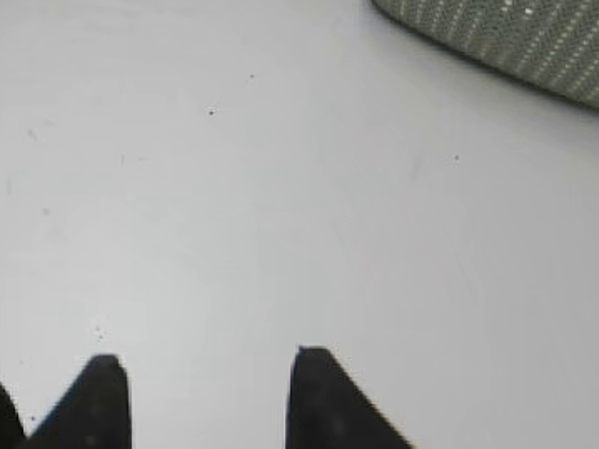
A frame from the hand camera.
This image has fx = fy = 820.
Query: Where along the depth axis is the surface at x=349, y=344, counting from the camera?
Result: Roughly 14.2 inches
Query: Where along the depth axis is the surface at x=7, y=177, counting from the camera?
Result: Roughly 14.8 inches
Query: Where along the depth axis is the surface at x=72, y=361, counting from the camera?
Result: Roughly 13.2 inches
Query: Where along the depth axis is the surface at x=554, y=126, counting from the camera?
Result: Roughly 18.1 inches
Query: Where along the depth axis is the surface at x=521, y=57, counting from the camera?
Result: Roughly 17.9 inches
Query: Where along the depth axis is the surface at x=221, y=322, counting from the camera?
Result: Roughly 14.0 inches
